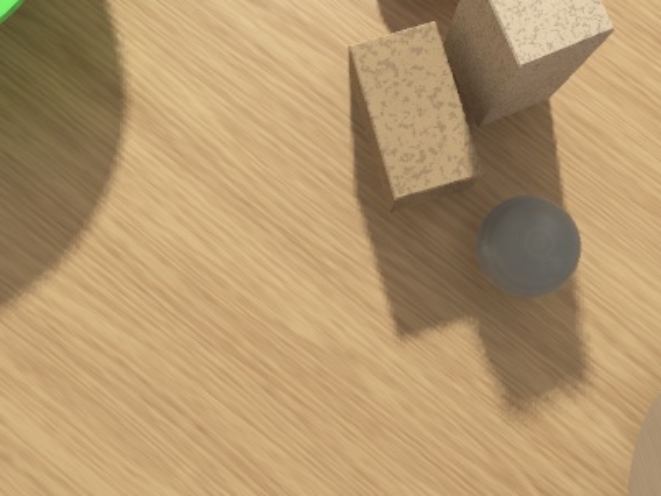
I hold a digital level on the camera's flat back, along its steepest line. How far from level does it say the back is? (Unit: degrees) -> 4°
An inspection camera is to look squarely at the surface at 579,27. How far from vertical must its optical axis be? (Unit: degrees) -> 0°
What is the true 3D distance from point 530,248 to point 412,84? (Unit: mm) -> 80 millimeters
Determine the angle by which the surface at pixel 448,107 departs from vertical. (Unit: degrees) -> 90°
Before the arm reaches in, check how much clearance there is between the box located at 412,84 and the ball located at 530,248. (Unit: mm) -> 13 millimeters
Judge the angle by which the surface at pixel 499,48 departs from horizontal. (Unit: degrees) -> 90°
